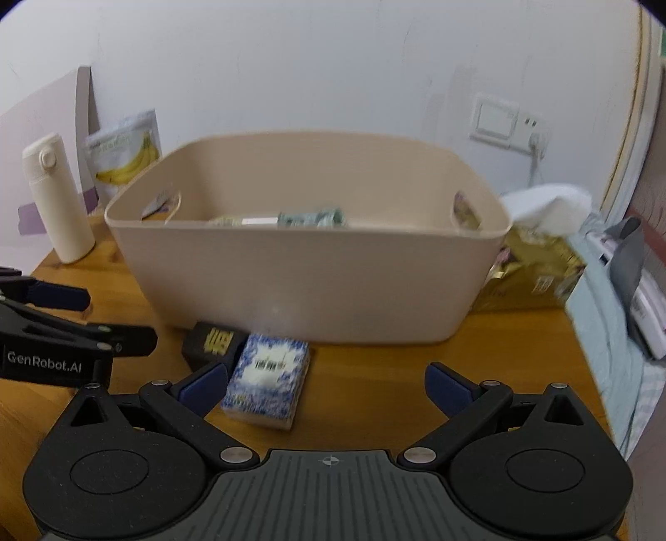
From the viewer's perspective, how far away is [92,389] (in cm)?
7.1

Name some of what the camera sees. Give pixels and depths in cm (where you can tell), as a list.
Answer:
- gold packet [533,266]: 24.1 cm
- banana-chip pouch [125,160]: 34.5 cm
- cream flask [58,204]
- blue-and-white patterned box [267,381]: 19.9 cm
- beige plastic bin [300,291]: 19.3 cm

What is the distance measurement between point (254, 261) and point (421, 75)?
47.2 centimetres

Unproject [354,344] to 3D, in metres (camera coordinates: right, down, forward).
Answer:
(0.019, 0.043, 0.249)

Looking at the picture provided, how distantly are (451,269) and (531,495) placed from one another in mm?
153

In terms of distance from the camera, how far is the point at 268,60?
16.56 inches

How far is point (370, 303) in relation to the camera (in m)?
0.20

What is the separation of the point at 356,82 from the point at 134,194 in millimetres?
413

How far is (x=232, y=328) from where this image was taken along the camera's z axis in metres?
0.22

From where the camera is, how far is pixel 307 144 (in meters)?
0.31

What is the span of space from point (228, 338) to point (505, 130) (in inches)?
22.65

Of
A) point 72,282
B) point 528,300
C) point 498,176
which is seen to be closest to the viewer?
point 528,300

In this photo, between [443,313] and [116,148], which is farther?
[116,148]

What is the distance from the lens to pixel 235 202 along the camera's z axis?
1.180 feet

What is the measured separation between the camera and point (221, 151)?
1.035ft

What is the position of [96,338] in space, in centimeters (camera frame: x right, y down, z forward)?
(-10.8, 2.2, 11.2)

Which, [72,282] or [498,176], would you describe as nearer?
[72,282]

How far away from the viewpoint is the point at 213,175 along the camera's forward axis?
0.33 metres
